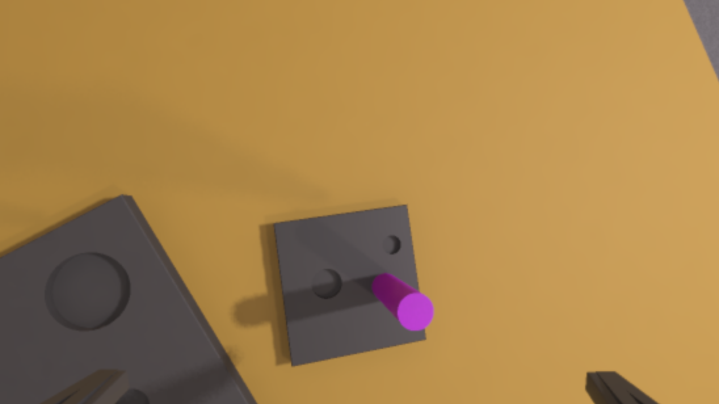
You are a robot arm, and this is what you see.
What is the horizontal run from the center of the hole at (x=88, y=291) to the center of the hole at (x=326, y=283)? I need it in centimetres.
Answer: ~9.3 centimeters
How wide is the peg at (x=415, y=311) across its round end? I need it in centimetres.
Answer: ~1.2 centimeters
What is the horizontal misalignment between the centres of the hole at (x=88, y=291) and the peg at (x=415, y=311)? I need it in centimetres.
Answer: ~11.8 centimeters
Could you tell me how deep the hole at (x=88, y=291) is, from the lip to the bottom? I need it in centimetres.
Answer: ~0.6 centimeters
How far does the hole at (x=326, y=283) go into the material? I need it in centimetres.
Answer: ~0.4 centimeters
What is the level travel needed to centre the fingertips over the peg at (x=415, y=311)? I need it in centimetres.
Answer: ~2.4 centimeters
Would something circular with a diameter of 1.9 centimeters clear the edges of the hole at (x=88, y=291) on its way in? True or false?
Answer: true
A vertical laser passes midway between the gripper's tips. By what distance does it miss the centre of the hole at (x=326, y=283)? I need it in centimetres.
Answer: ~1.1 centimeters
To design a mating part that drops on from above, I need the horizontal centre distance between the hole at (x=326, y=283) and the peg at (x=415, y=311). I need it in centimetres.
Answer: ~2.6 centimeters
